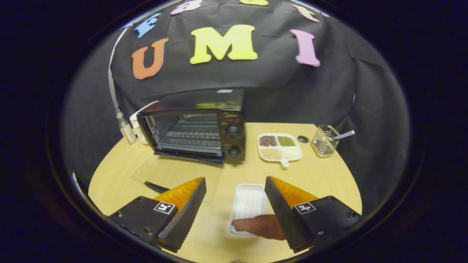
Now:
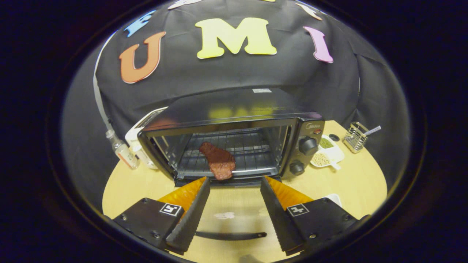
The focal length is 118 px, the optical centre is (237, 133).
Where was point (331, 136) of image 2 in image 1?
[301, 137]
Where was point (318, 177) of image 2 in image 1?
[260, 168]
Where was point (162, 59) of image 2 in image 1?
[164, 62]
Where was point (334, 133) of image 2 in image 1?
[305, 135]
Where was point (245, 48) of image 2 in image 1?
[228, 54]
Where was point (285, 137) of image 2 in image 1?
[218, 124]
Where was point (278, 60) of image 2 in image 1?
[257, 64]
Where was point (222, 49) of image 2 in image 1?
[209, 56]
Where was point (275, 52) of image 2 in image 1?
[255, 57]
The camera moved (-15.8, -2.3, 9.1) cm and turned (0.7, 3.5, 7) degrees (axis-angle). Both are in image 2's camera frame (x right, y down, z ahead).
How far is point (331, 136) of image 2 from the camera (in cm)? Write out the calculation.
In image 1: (301, 137)
Lens distortion: too large to triangulate
Estimated depth: about 38.1 cm
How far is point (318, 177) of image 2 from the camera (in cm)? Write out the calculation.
In image 1: (260, 168)
Lens distortion: too large to triangulate
Estimated depth: about 24.3 cm
